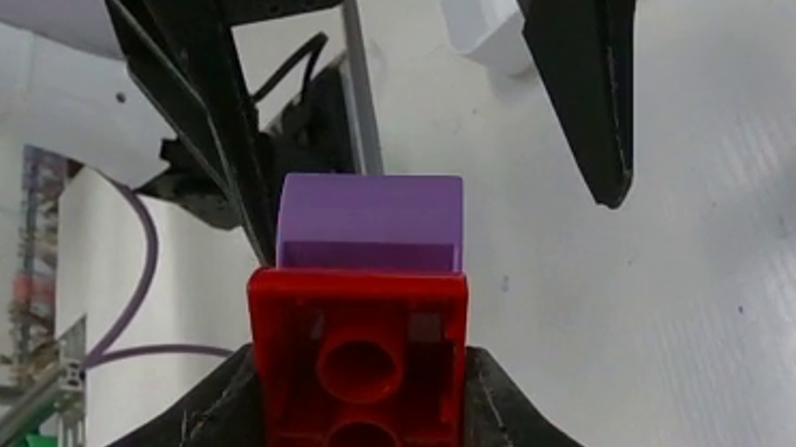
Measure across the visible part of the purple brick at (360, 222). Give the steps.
True size: about 3.1 cm
Edge pixels: (279, 221), (463, 224)
Size in pixels = sqrt((463 - 279)^2 + (224 - 221)^2) = 184 px
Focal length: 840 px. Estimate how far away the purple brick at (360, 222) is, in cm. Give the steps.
Distance = focal length * true size / size in pixels = 840 * 3.1 / 184 = 14.2 cm
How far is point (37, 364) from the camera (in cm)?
213.2
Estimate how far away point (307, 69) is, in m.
0.68
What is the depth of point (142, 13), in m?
0.19
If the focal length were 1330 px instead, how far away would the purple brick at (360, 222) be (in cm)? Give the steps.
Distance = focal length * true size / size in pixels = 1330 * 3.1 / 184 = 22.4 cm
